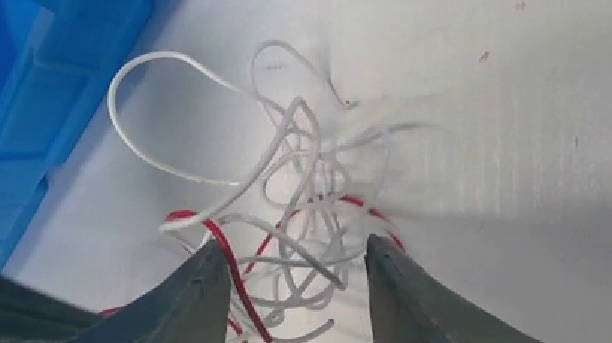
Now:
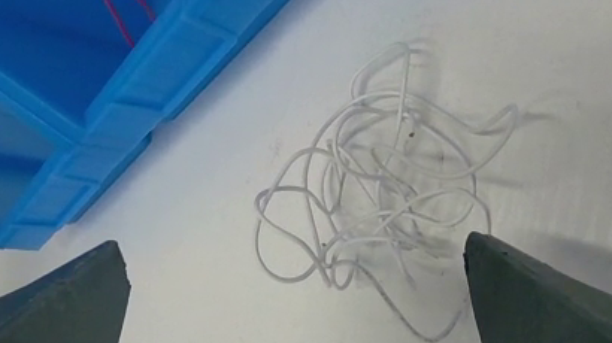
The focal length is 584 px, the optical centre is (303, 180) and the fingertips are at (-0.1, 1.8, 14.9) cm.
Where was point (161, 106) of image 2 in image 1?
[45, 153]
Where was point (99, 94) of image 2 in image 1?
out of view
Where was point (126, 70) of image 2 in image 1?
out of view
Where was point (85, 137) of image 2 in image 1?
out of view
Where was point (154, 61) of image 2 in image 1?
[21, 112]
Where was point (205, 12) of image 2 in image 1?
[58, 53]
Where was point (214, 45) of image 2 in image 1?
[79, 83]
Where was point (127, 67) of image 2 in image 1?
out of view
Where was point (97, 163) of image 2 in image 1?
out of view
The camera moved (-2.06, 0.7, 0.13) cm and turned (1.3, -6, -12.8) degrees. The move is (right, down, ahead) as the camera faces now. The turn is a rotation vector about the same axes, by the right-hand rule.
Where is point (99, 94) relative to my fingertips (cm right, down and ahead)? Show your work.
In image 1: out of view, so can't triangulate
Depth ~ 31.0 cm
Right of the camera = (x - centre x) * depth / focal length = (99 - 303) * 31.0 / 584 = -10.8 cm
Down from the camera = (y - centre y) * depth / focal length = (94 - 180) * 31.0 / 584 = -4.6 cm
From the fingertips = (right, down, depth) - fingertips = (-10.8, -4.6, 31.0) - (-0.1, 1.8, 14.9) = (-10.7, -6.4, 16.1) cm
Between the fingers? no
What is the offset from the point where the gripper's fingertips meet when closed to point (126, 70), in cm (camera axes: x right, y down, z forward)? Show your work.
In image 1: out of view, so can't triangulate
Depth ~ 29.0 cm
Right of the camera = (x - centre x) * depth / focal length = (126 - 303) * 29.0 / 584 = -8.8 cm
Down from the camera = (y - centre y) * depth / focal length = (70 - 180) * 29.0 / 584 = -5.5 cm
From the fingertips = (right, down, depth) - fingertips = (-8.8, -5.5, 29.0) - (-0.1, 1.8, 14.9) = (-8.7, -7.3, 14.1) cm
Between the fingers? no
